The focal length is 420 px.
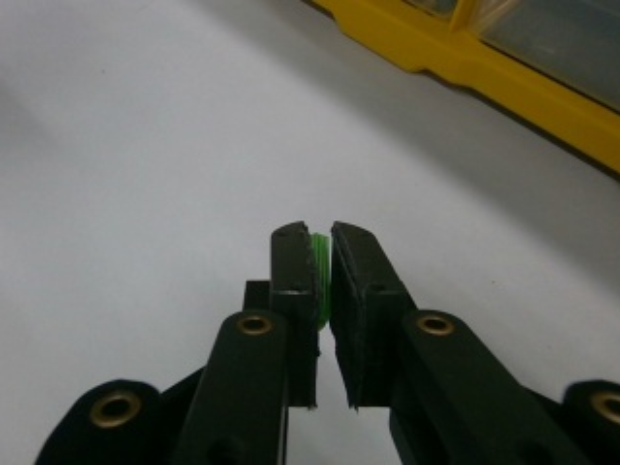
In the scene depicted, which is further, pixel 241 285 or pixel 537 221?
pixel 537 221

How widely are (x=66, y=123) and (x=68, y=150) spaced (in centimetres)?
1.9

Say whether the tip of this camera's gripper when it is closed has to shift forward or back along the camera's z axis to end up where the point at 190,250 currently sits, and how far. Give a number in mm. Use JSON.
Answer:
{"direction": "forward", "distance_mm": 50}

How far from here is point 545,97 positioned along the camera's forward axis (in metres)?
0.186

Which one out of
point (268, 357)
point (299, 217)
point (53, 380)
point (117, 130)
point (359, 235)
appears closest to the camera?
point (268, 357)

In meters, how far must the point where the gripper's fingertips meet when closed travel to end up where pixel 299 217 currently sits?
0.062

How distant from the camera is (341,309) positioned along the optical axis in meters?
0.085

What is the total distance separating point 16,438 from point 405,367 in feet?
0.418

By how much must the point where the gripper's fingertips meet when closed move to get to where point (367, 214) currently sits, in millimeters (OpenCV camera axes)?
(22, -14, 63)

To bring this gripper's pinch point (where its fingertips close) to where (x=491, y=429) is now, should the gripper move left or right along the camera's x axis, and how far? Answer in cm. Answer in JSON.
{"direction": "right", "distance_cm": 2.0}

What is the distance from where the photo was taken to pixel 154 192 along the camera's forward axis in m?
0.176

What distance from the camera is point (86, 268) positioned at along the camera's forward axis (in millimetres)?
156

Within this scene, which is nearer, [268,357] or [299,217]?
[268,357]

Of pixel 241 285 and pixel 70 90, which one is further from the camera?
pixel 70 90

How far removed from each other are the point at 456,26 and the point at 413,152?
0.205ft

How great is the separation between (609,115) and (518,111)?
0.034 meters

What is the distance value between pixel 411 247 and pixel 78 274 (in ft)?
0.424

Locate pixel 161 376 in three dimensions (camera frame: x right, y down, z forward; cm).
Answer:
(-4.9, 4.8, 13.7)

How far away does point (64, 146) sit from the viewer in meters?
0.188

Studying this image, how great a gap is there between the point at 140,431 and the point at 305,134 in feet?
0.538

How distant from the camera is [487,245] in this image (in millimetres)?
171

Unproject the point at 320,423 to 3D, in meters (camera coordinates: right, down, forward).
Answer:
(0.003, 0.060, 0.133)

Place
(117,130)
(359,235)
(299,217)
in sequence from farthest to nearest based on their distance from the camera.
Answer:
(117,130)
(299,217)
(359,235)

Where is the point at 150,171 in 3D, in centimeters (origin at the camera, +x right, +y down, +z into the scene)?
(-7.1, -2.7, 18.2)

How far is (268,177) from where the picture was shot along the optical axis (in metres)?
0.184

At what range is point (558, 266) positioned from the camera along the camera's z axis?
0.167 metres

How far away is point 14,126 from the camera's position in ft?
0.630
